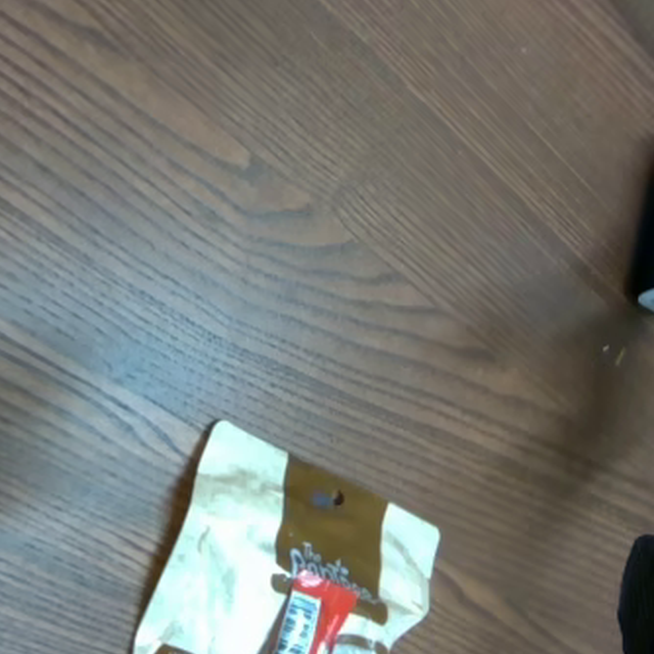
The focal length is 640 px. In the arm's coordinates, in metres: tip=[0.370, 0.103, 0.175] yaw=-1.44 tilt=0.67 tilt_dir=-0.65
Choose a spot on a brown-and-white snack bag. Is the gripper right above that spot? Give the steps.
Brown-and-white snack bag: pixel (284, 519)
Where the gripper would land: (58, 427)
Gap right in the picture ≈ 0.097 m
Gap up in the picture ≈ -0.045 m
Picture right, in the arm's axes = (cos(yaw), sin(yaw)) = (cos(-1.44), sin(-1.44)) = (0.130, -0.991)
Picture up, in the arm's axes = (-sin(yaw), cos(yaw)) = (0.991, 0.130)
Move = gap right × picture right + gap up × picture up = 0.097 × (0.130, -0.991) + (-0.045) × (0.991, 0.130) = (-0.032, -0.102) m
New position = tip + move = (0.370, 0.103) + (-0.032, -0.102) = (0.338, 0.001) m
Distance to move = √((-0.032)² + (-0.102)²) = 0.107 m
Lined up (within 0.02 m)? 0.107 ≥ 0.02, so no
